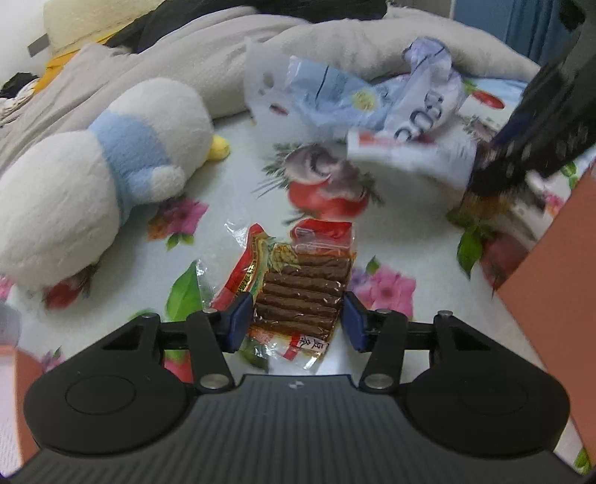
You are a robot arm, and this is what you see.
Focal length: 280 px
The depth gap between pixel [307, 384] and the farther white plush toy located at [92, 175] is 87 millimetres.
Pixel [165, 437] lies at roughly 39 millimetres from the camera.
Relative to the camera, pixel [185, 298] sits at a depth of 178 millimetres.
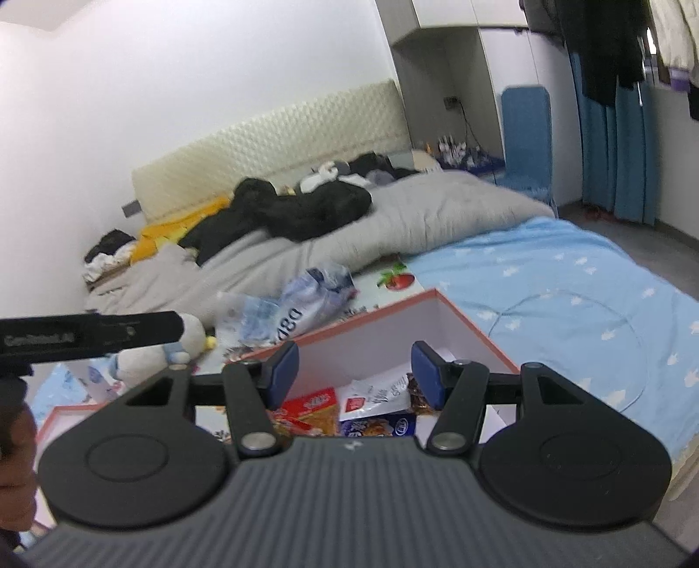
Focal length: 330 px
The depth gap between the blue packet located at [380, 426] and the farther pixel [264, 208] is 639 millimetres.
The white sachet located at [376, 393] lies at roughly 428 millimetres from the camera.
Relative to the camera, pixel [330, 314] sits at a depth of 670 millimetres.
